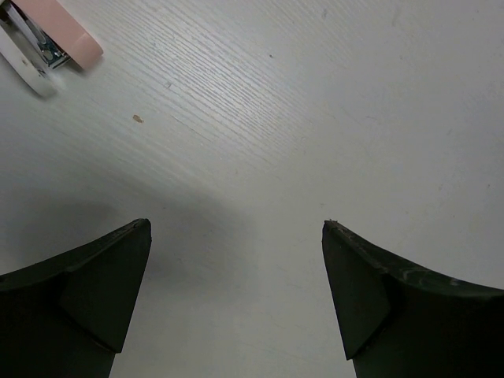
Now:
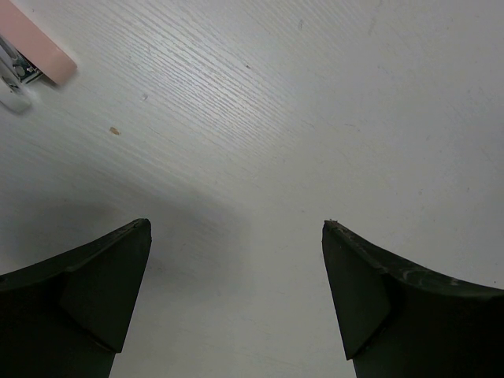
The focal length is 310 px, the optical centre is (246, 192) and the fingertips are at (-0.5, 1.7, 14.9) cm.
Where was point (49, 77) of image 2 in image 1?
[76, 62]
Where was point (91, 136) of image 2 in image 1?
[115, 124]
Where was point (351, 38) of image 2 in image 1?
[374, 28]
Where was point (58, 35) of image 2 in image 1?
[84, 20]
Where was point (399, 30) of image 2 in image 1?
[423, 21]
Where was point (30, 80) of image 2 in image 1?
[57, 65]
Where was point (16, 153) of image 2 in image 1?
[40, 140]
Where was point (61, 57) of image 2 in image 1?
[89, 42]
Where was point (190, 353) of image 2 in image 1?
[196, 352]
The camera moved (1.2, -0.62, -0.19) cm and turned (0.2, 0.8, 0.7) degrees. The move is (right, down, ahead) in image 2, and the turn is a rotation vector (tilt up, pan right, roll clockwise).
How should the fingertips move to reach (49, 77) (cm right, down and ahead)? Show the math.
Same point in image 1: (76, 62)
Lens distortion: small
With the camera's turn undone = (76, 62) rotated by (-0.2, -0.8, -0.7) degrees = (69, 64)
Shift in x = 69 - 49 = 20 px
Pixels from centre = 69 - 246 = -177 px
Depth = (focal length × move right - pixels from centre × move ahead) / shift = (310 × 1.2 - (-177) × (-0.19)) / 20 = (372 - 33.63) / 20 = 338.37 / 20 = 16.9 cm
Right of the camera ≈ -10.9 cm
Down from the camera ≈ -6.3 cm
Offset = (right, down, depth) - fingertips = (-10.9, -6.3, 16.9) - (-0.5, 1.7, 14.9) = (-10.4, -8.0, 2.0) cm
Would closing now pinch that exact spot? no
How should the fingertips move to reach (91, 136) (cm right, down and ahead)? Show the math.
Same point in image 1: (115, 124)
Lens distortion: small
With the camera's turn undone = (115, 124) rotated by (-0.2, -0.8, -0.7) degrees = (109, 126)
Shift in x = 109 - 91 = 18 px
Pixels from centre = 109 - 246 = -137 px
Depth = (focal length × move right - pixels from centre × move ahead) / shift = (310 × 1.2 - (-137) × (-0.19)) / 18 = (372 - 26.03) / 18 = 345.97 / 18 = 19.2 cm
Right of the camera = (x - centre x) × depth / focal length = (91 - 246) × 19.2 / 310 = -9.6 cm
Down from the camera = (y - centre y) × depth / focal length = (136 - 192) × 19.2 / 310 = -3.5 cm
Offset = (right, down, depth) - fingertips = (-9.6, -3.5, 19.2) - (-0.5, 1.7, 14.9) = (-9.1, -5.2, 4.3) cm
Would closing now pinch that exact spot? no
